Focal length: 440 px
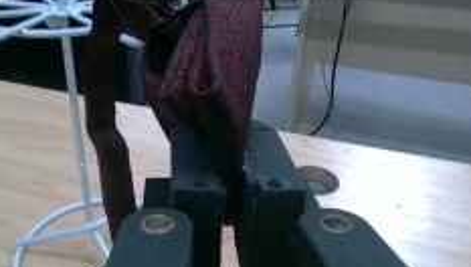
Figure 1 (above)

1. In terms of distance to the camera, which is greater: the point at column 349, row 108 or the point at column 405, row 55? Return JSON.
{"result": "point at column 349, row 108"}
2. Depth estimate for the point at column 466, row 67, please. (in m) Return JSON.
{"result_m": 1.50}
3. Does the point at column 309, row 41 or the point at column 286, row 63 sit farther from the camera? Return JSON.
{"result": "point at column 286, row 63"}
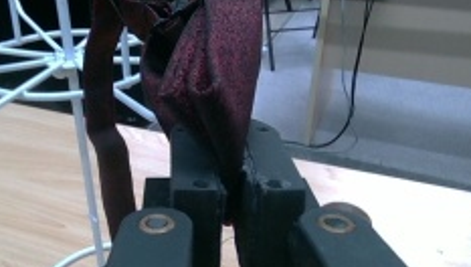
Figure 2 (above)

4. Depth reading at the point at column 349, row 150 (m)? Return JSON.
{"result_m": 1.80}
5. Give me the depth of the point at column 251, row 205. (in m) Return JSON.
{"result_m": 0.08}
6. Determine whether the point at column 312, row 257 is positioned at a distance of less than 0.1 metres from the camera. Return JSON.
{"result": true}
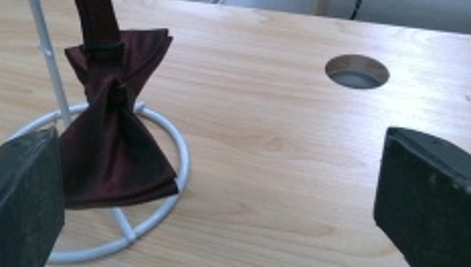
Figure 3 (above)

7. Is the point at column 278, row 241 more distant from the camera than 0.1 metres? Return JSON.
{"result": true}
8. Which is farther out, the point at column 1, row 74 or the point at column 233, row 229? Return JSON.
{"result": "point at column 1, row 74"}
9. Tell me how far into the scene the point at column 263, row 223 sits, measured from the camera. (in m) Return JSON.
{"result_m": 0.26}
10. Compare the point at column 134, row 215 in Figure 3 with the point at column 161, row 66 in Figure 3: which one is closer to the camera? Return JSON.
{"result": "point at column 134, row 215 in Figure 3"}
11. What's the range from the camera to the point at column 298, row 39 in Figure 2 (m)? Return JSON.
{"result_m": 2.85}
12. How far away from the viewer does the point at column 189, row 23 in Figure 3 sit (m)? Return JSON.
{"result_m": 0.42}
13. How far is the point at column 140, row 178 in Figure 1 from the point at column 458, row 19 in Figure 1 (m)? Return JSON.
{"result_m": 1.32}
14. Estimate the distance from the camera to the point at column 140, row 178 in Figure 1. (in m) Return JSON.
{"result_m": 0.44}
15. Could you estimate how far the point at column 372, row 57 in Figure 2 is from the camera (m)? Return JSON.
{"result_m": 1.52}
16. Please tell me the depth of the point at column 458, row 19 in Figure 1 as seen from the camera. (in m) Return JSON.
{"result_m": 1.43}
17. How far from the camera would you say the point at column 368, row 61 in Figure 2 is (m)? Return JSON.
{"result_m": 1.53}
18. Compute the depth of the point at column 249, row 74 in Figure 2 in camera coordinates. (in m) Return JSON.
{"result_m": 0.09}
